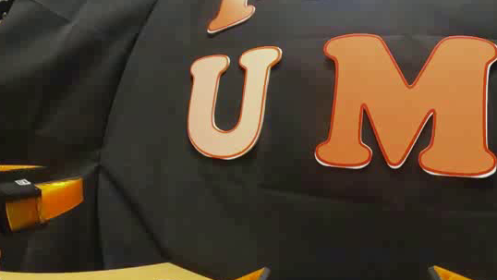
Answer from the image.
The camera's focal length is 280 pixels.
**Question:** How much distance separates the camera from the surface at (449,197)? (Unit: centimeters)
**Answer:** 34.2 cm

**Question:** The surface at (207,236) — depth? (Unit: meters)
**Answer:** 0.624 m

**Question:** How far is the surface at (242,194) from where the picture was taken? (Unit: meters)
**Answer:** 0.567 m

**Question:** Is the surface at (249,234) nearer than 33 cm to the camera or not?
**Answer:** nope

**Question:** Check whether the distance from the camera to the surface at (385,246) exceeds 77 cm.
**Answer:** nope

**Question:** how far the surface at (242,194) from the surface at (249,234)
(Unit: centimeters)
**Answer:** 9.6 cm

